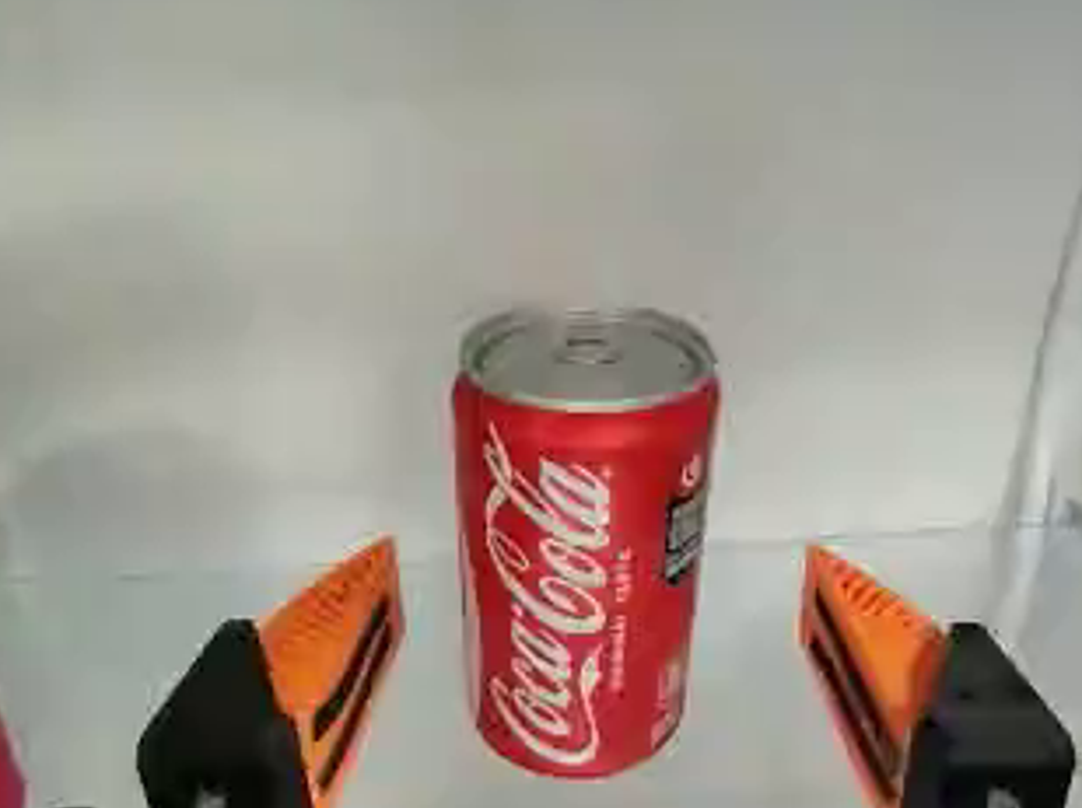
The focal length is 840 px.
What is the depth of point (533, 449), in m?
0.16
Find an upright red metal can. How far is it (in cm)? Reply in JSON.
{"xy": [583, 547], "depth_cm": 16.9}
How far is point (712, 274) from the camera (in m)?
0.27
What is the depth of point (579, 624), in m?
0.18
